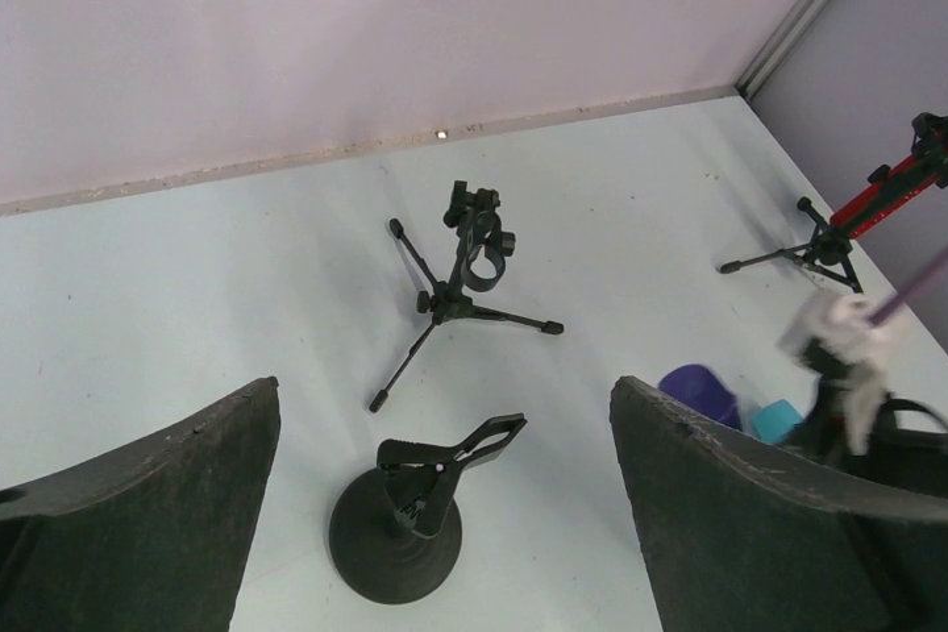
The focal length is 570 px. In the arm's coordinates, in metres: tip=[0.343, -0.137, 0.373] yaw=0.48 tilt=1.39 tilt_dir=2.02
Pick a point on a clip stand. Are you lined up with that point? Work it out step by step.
Clip stand: at (394, 547)
Spot straight below the gripper: (397, 503)
Error right in the picture ≈ 0.014 m
Error up in the picture ≈ 0.005 m, ignoring height (the point only appears below the landing spot because of the viewpoint)
Picture right, in the arm's axes = (cos(yaw), sin(yaw)) = (cos(0.48), sin(0.48)) = (0.887, 0.462)
Picture up, in the arm's axes = (-sin(yaw), cos(yaw)) = (-0.462, 0.887)
Move = error right × picture right + error up × picture up = 0.014 × (0.887, 0.462) + 0.005 × (-0.462, 0.887) = (0.010, 0.011) m
Target = tip + move = (0.343, -0.137) + (0.010, 0.011) = (0.353, -0.126) m
Length of the move = √(0.010² + 0.011²) = 0.015 m
Lined up (within 0.02 m)? 0.015 < 0.02, so yes
